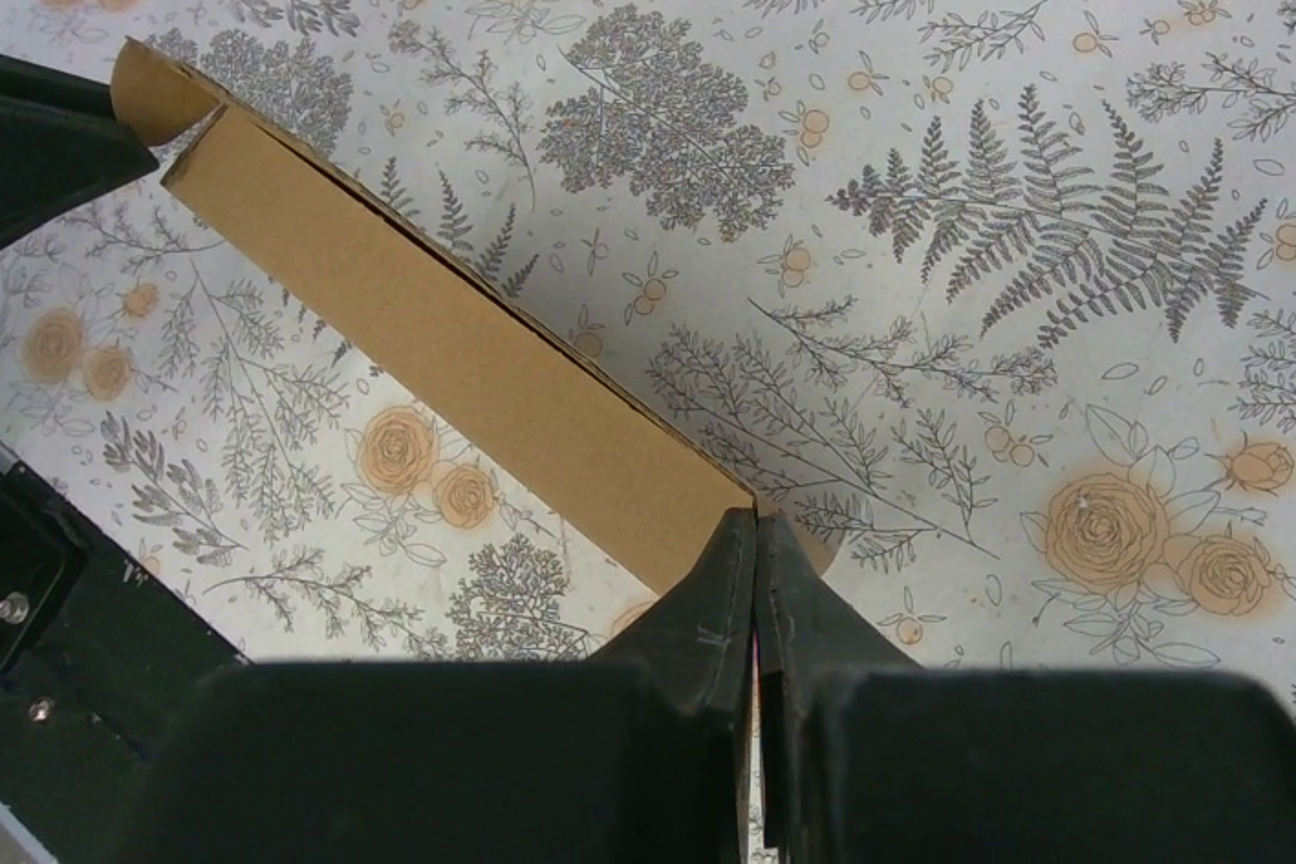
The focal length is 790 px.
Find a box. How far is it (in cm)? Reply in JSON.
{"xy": [436, 335], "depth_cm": 19.3}
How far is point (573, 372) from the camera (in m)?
0.185
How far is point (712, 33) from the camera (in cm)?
34.4
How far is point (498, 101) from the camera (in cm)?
36.3
